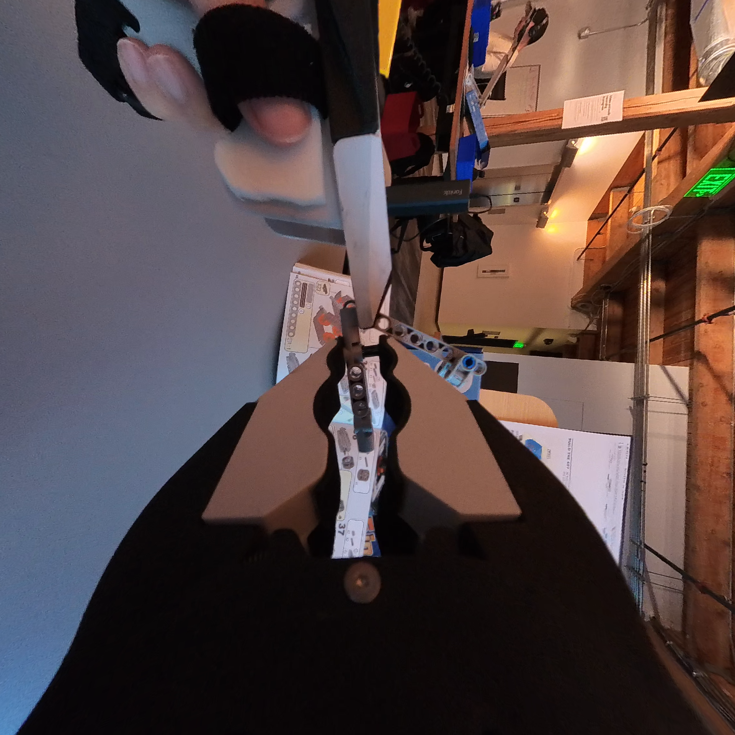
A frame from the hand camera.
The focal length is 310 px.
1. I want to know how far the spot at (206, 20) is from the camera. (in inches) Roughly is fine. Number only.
3
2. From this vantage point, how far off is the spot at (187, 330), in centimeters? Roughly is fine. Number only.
24
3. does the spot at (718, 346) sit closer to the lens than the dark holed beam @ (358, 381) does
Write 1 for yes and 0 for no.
0
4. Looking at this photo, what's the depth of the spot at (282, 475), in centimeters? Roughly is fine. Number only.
7
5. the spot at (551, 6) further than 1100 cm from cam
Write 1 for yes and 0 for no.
0
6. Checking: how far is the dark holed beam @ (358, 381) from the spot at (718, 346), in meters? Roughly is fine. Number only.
4.75
